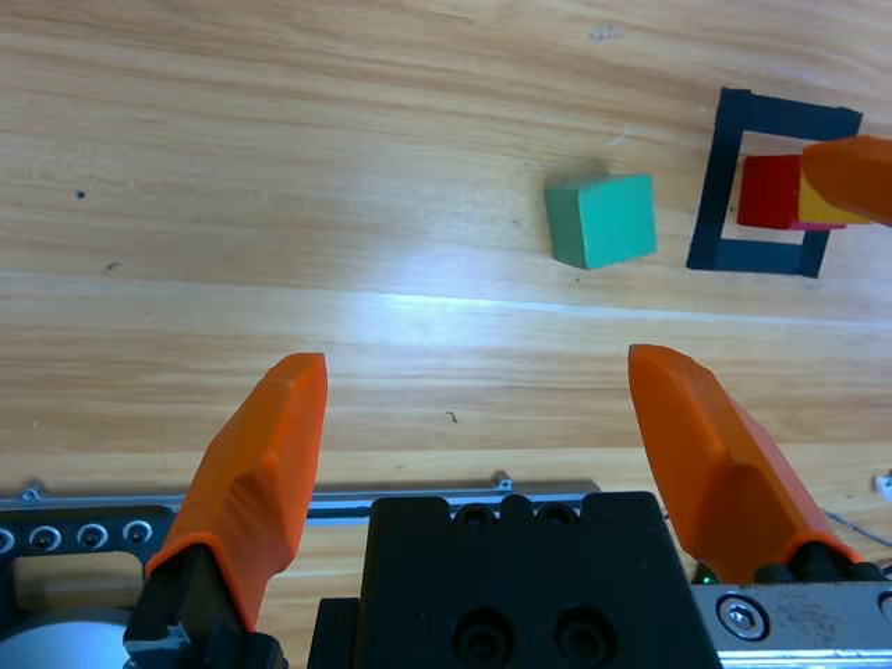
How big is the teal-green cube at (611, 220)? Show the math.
Actual size ≈ 5.2 cm
Endpoints: (551, 230), (652, 214)
Size in pixels = sqrt((652 - 551)^2 + (230 - 214)^2) = 102 px
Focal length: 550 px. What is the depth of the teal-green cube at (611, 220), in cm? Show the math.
Distance = focal length * actual size / size in pixels = 550 * 5.2 / 102 = 28.0 cm
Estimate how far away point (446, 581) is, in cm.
6.8
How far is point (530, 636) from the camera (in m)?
0.062
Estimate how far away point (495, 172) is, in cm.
29.0
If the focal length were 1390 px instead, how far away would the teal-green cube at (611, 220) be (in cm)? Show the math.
Distance = focal length * actual size / size in pixels = 1390 * 5.2 / 102 = 70.9 cm
